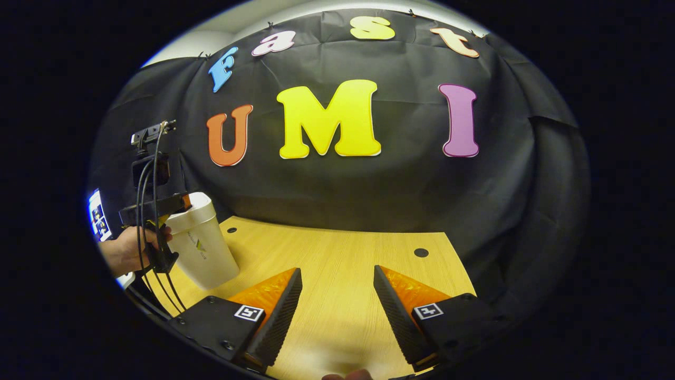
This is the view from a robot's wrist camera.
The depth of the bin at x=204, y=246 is 31.3 centimeters.
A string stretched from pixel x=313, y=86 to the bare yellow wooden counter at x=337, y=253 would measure 65.2 centimeters.
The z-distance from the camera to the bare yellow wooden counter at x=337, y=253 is 54.4 centimeters.
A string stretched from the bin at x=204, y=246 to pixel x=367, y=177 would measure 53.8 centimeters.
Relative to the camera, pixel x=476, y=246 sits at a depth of 54.4 centimeters.
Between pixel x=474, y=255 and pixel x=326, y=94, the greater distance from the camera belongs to pixel x=474, y=255.
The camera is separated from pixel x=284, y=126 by 51.8 centimeters.
